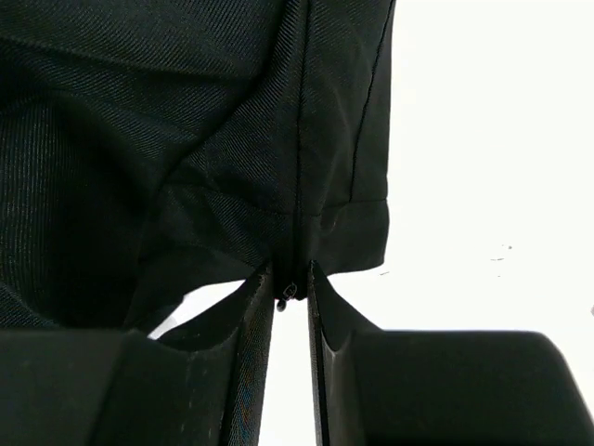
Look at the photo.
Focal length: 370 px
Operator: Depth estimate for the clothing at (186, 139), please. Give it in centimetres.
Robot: 15.8
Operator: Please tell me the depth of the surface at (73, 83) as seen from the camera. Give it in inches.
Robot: 5.3
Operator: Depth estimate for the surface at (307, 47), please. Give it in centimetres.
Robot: 13.9
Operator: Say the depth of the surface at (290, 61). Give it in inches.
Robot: 5.5
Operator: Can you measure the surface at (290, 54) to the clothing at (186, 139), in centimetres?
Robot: 5.7
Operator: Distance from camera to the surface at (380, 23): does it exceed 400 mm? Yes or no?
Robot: no
